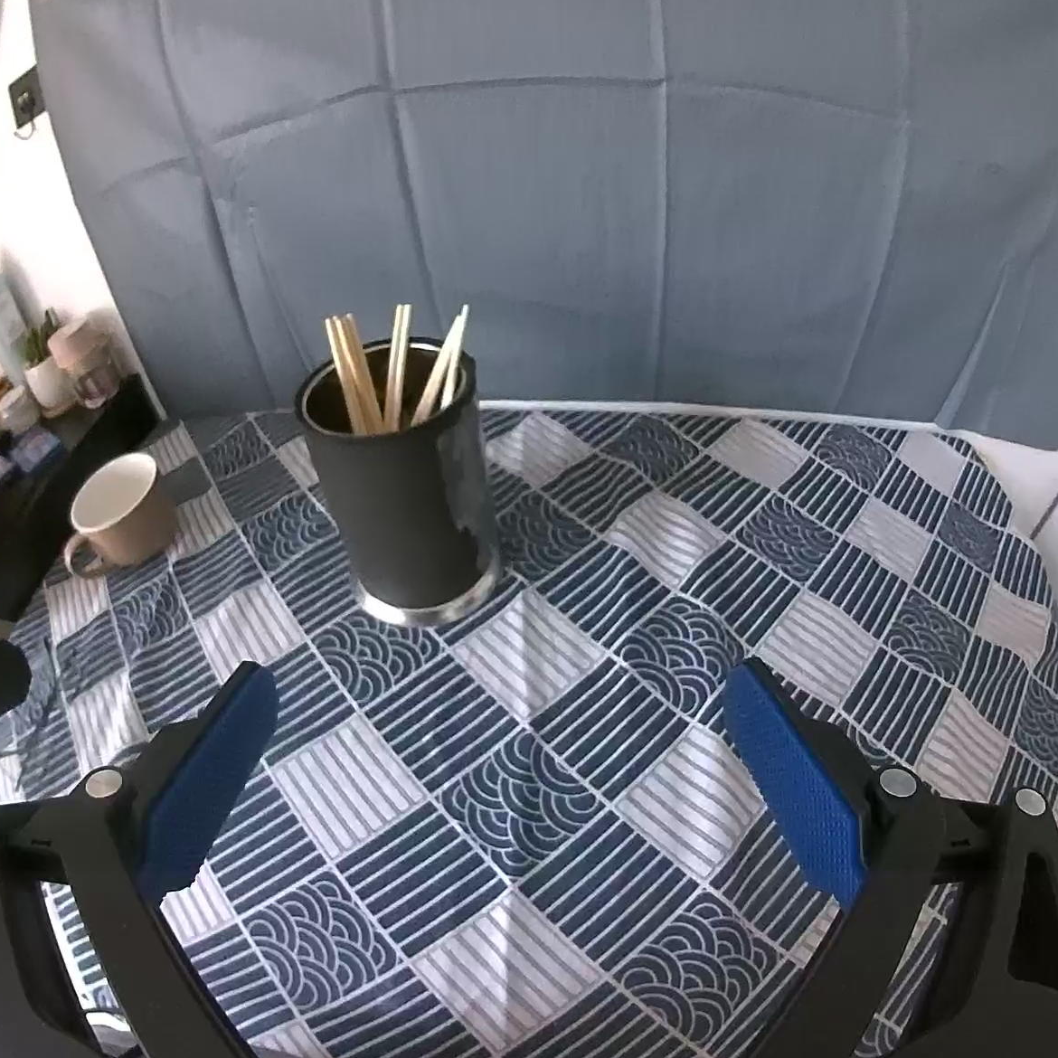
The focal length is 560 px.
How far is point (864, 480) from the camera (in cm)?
44.3
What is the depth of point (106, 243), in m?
0.45
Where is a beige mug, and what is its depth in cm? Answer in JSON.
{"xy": [115, 523], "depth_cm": 39.1}
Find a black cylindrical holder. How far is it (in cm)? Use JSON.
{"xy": [406, 498], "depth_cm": 30.9}
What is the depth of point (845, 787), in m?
0.06
